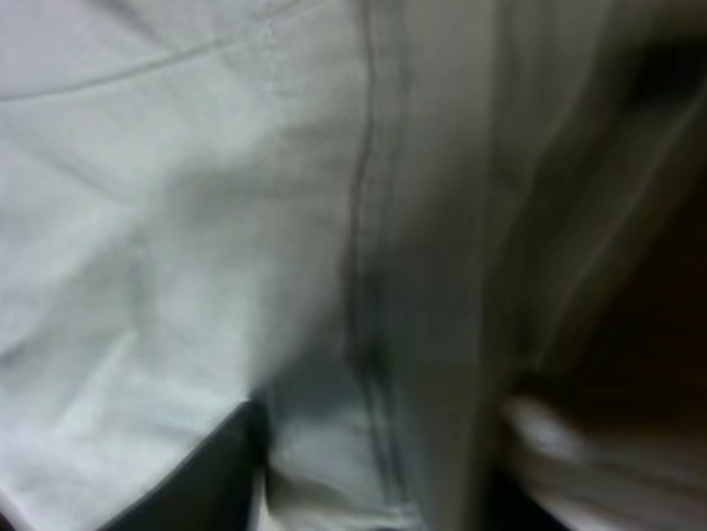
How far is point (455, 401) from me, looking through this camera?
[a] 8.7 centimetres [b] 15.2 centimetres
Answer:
[a] 8.7 centimetres
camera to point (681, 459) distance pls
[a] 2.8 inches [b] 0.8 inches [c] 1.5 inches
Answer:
[a] 2.8 inches
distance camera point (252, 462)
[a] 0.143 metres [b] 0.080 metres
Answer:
[b] 0.080 metres
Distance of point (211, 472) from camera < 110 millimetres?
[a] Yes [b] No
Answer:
[a] Yes
